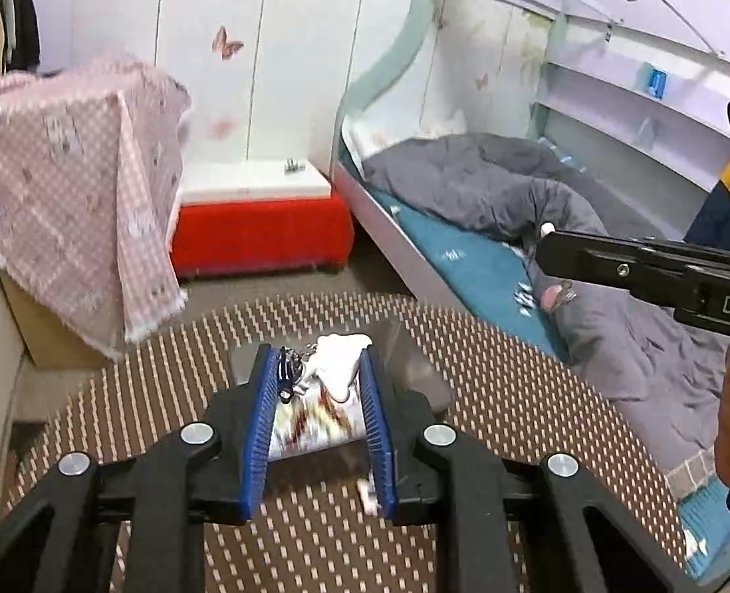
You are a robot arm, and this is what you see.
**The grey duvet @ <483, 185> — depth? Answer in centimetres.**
Approximately 132.3 centimetres.

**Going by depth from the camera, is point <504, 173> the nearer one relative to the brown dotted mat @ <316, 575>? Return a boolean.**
False

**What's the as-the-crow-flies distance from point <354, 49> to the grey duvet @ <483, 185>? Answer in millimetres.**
Approximately 782 millimetres.

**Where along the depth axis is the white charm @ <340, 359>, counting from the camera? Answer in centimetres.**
Approximately 13.0 centimetres.

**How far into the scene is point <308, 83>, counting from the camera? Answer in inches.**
Approximately 58.7 inches.

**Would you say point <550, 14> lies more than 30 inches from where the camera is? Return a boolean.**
True

